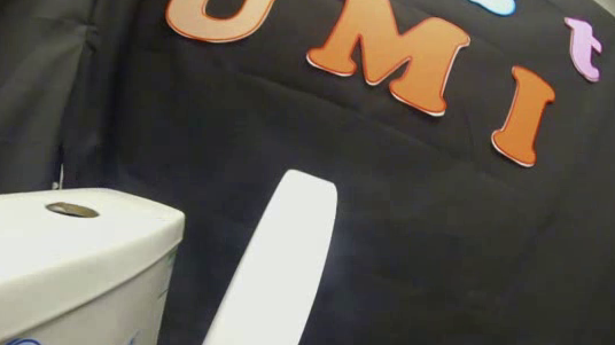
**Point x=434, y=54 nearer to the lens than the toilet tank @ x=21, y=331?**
No

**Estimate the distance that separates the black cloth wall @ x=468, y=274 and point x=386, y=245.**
28.9 cm

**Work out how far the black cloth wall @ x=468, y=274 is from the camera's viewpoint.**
100.8 cm

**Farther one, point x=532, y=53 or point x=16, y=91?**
Point x=532, y=53

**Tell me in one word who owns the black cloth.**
Unknown

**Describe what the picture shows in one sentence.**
A tilted close-up shows a white toilet tank and a long white piece in front of a black cloth backdrop decorated with colorful cut-out letters.

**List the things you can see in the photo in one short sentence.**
A white toilet tank, a white upright panel, a black cloth backdrop, and orange, purple and blue cut-out letters.

